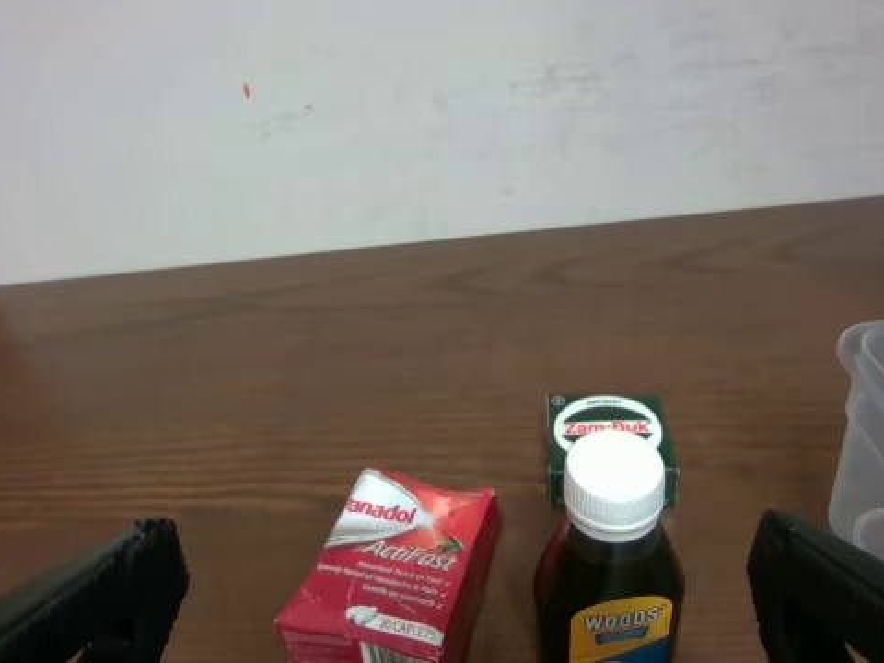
How far does the white cap at pixel column 614, row 479 sit to either side of the jaws? Answer in centimetres. Answer in JSON. Use signs: + is right. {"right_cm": 4.9}
Would the hand remain short of the green Zam-Buk box at pixel column 581, row 415 following a 42 centimetres forward move along its axis? Answer in JSON. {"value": false}
The red Panadol box at pixel column 383, row 606, relative to the gripper: left side or right side? Answer in JSON. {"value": "left"}
Which way should I jog the tool to line it up with the green Zam-Buk box at pixel column 581, row 415, left or right? Answer in JSON. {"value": "right"}
The red Panadol box at pixel column 383, row 606: does the gripper go up or down in its camera picture to point straight at it? Answer in JSON. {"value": "down"}
I need the approach-axis distance from the fingertips to the red Panadol box at pixel column 383, row 606. Answer in centimetres. Answer in JSON. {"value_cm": 9.2}
